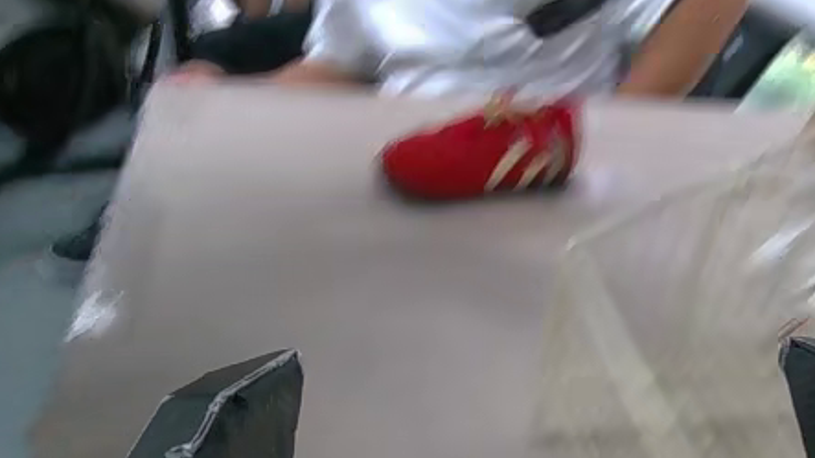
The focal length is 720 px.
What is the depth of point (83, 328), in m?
0.373
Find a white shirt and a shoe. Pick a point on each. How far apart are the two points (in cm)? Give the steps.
White shirt: pixel (416, 17), depth ≈ 85.5 cm
Shoe: pixel (503, 149), depth ≈ 50.7 cm
Gap in the image plane ≈ 24.6 cm
Depth gap = 85.5 - 50.7 = 34.8 cm
Total distance = √(gap in the image plane² + depth gap²) = √(24.6² + 34.8²) = 42.6 cm
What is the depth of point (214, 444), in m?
0.072
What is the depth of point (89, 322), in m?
0.375
